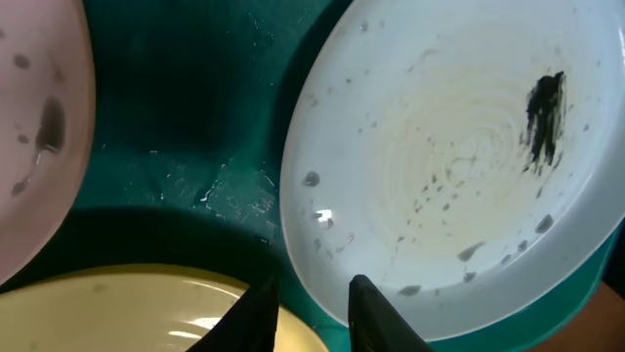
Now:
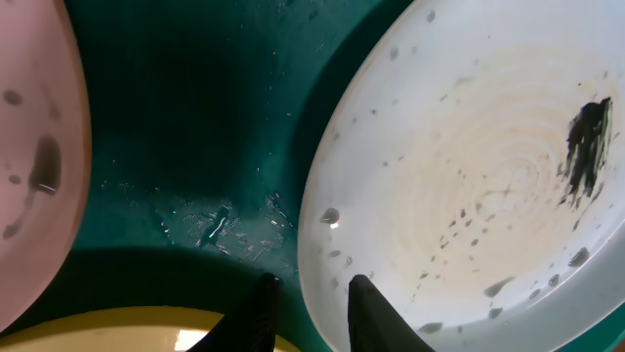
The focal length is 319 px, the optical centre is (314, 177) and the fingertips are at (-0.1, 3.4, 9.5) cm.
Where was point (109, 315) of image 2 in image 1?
[108, 269]
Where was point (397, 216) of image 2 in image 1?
[374, 181]
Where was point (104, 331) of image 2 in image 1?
[104, 282]
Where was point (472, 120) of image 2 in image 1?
[438, 91]
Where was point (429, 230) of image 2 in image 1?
[403, 194]
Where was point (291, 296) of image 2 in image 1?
[278, 257]
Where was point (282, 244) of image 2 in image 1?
[268, 206]
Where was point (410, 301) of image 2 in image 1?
[389, 265]
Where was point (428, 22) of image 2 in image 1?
out of view
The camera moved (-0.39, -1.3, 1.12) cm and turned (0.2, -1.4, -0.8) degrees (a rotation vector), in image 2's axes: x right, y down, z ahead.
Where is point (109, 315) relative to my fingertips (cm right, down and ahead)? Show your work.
In image 1: (108, 269)
Lens distortion: small
With the camera's turn undone = (108, 269) rotated by (-0.2, 1.4, 0.8) degrees = (117, 266)
Parallax in y = 266 - 315 = -49 px
Pixels from centre = 266 - 177 = 89 px
Depth = (focal length * move down - pixels from centre * move ahead) / parallax = (319 * (-1.3) - 89 * 1.12) / (-49) = (-414.7 - 99.68) / (-49) = -514.38 / (-49) = 10.5 cm
Right of the camera = (x - centre x) * depth / focal length = (109 - 314) * 10.5 / 319 = -6.7 cm
Down from the camera = (y - centre y) * depth / focal length = (315 - 177) * 10.5 / 319 = 4.5 cm
From the fingertips = (right, down, depth) - fingertips = (-6.7, 4.5, 10.5) - (-0.1, 3.4, 9.5) = (-6.6, 1.1, 1.0) cm
If I closed now, would that point be between the fingertips? no
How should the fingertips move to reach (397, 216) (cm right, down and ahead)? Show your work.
In image 1: (374, 181)
Lens distortion: small
With the camera's turn undone = (374, 181) rotated by (-0.2, 1.4, 0.8) degrees = (382, 183)
Parallax in y = 183 - 216 = -33 px
Pixels from centre = 183 - 177 = 6 px
Depth = (focal length * move down - pixels from centre * move ahead) / parallax = (319 * (-1.3) - 6 * 1.12) / (-33) = (-414.7 - 6.72) / (-33) = -421.42 / (-33) = 12.8 cm
Right of the camera = (x - centre x) * depth / focal length = (397 - 314) * 12.8 / 319 = 3.3 cm
Down from the camera = (y - centre y) * depth / focal length = (216 - 177) * 12.8 / 319 = 1.6 cm
From the fingertips = (right, down, depth) - fingertips = (3.3, 1.6, 12.8) - (-0.1, 3.4, 9.5) = (3.4, -1.8, 3.3) cm
If I closed now, would that point be between the fingertips? no
